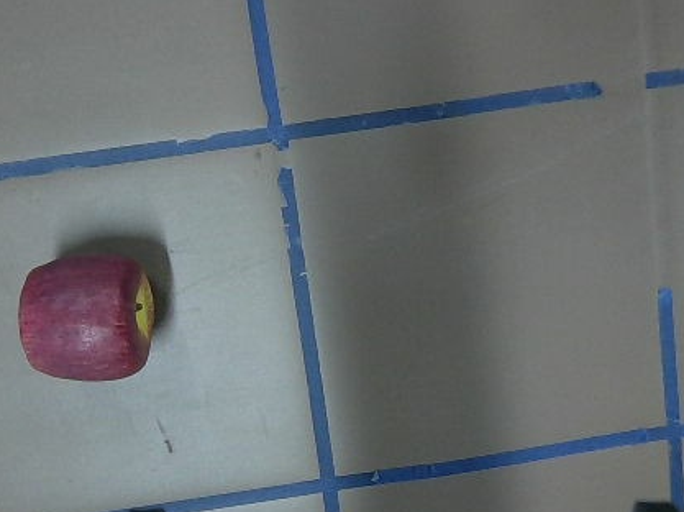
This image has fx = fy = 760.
[INFO] depth to pixel column 369, row 374: 20 inches.
[INFO] extra camera distance pixel column 627, row 214 compared to the red apple at column 86, row 319: 3 inches.
[INFO] direct distance the red apple at column 86, row 319–pixel column 386, row 112: 9 inches.
[INFO] pixel column 386, row 112 observed depth: 19 inches.
